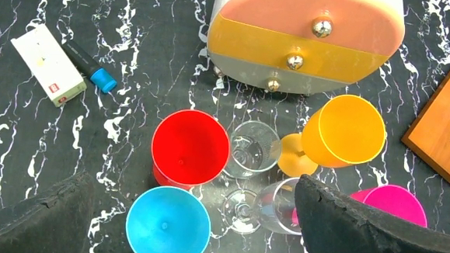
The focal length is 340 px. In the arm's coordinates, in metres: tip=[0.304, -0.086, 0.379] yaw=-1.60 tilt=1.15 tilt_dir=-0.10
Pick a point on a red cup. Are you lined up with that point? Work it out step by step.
Red cup: at (190, 146)
Spot straight below the gripper: (165, 212)
Error right in the picture ~ 0.031 m
Error up in the picture ~ 0.085 m
Picture right, in the arm's axes = (cos(yaw), sin(yaw)) = (cos(-1.60), sin(-1.60)) = (-0.029, -1.000)
Picture up, in the arm's axes = (-sin(yaw), cos(yaw)) = (1.000, -0.029)
Move = error right * picture right + error up * picture up = 0.031 * (-0.029, -1.000) + 0.085 * (1.000, -0.029) = (0.084, -0.033) m
Goal = tip + move = (0.304, -0.086) + (0.084, -0.033) = (0.388, -0.119) m
Length of the move = sqrt(0.084**2 + (-0.033)**2) = 0.090 m
Lined up (within 0.02 m)? 0.090 >= 0.02, so no
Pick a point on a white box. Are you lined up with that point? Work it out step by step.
White box: at (53, 68)
Spot straight below the gripper: (165, 212)
Error right in the picture ~ -0.166 m
Error up in the picture ~ 0.210 m
Picture right, in the arm's axes = (cos(yaw), sin(yaw)) = (cos(-1.60), sin(-1.60)) = (-0.029, -1.000)
Picture up, in the arm's axes = (-sin(yaw), cos(yaw)) = (1.000, -0.029)
Move = error right * picture right + error up * picture up = -0.166 * (-0.029, -1.000) + 0.210 * (1.000, -0.029) = (0.215, 0.160) m
Goal = tip + move = (0.304, -0.086) + (0.215, 0.160) = (0.519, 0.074) m
Length of the move = sqrt(0.215**2 + 0.160**2) = 0.268 m
Lined up (within 0.02 m)? 0.268 >= 0.02, so no
